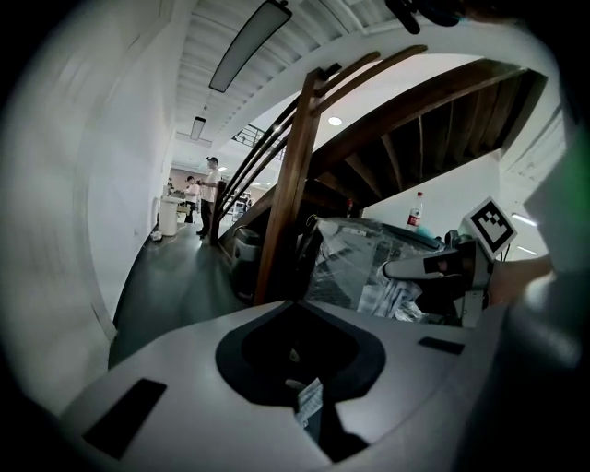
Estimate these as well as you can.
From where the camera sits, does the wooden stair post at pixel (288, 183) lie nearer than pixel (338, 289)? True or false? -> False
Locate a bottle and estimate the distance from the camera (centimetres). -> (418, 213), 59.4 centimeters
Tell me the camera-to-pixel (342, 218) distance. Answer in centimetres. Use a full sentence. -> The range from the camera to pixel (342, 218) is 70.2 centimeters.
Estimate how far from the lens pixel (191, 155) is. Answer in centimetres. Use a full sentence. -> From the lens, pixel (191, 155) is about 382.8 centimeters away.
